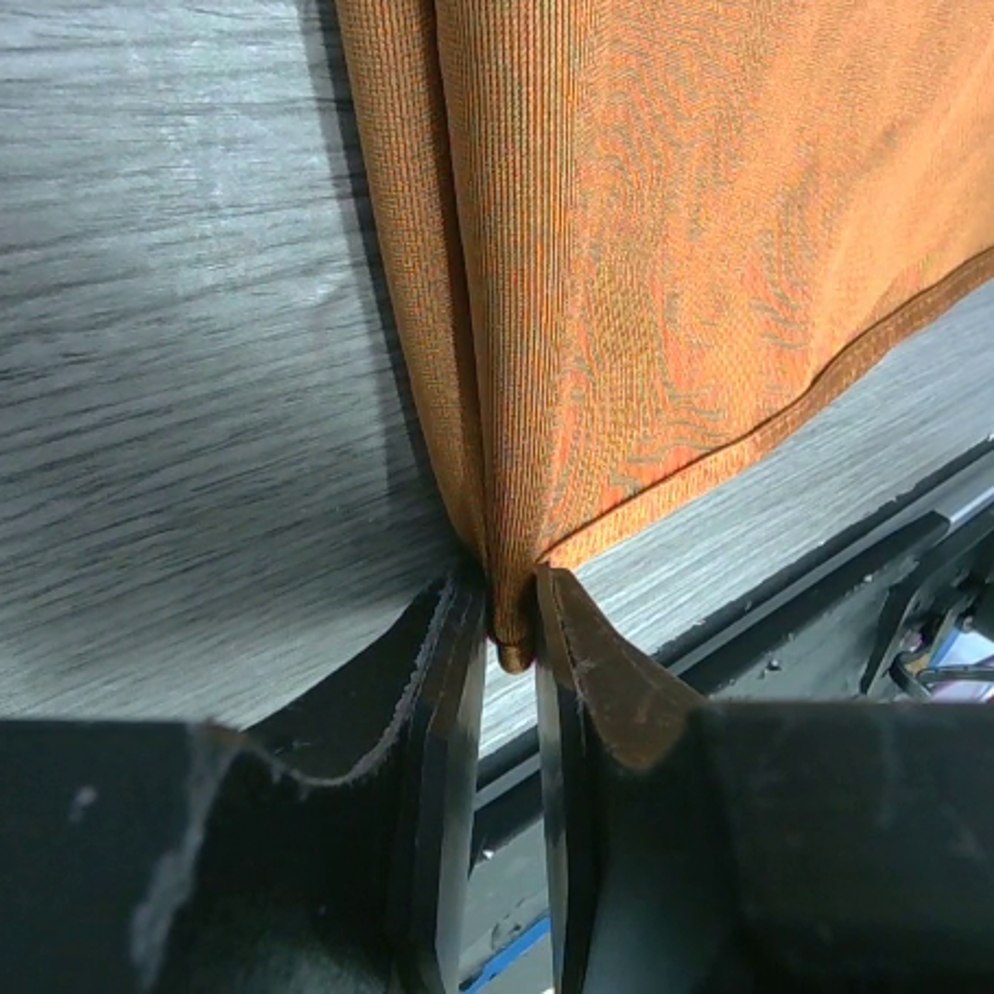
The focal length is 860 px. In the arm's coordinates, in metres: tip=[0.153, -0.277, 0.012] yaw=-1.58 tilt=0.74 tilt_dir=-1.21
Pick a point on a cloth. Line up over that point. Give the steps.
Cloth: pixel (680, 180)
Going straight down, the gripper lands at: (500, 579)
Error right in the picture: about 0.038 m
Error up in the picture: about 0.060 m
Picture right, in the arm's axes = (cos(yaw), sin(yaw)) = (cos(-1.58), sin(-1.58)) = (-0.009, -1.000)
Picture up, in the arm's axes = (-sin(yaw), cos(yaw)) = (1.000, -0.009)
Move = error right * picture right + error up * picture up = 0.038 * (-0.009, -1.000) + 0.060 * (1.000, -0.009) = (0.060, -0.039) m
Target = tip + move = (0.153, -0.277) + (0.060, -0.039) = (0.213, -0.316) m
Length of the move = sqrt(0.060^2 + (-0.039)^2) = 0.072 m
Lined up to begin with (within 0.02 m)? 0.072 >= 0.02, so no
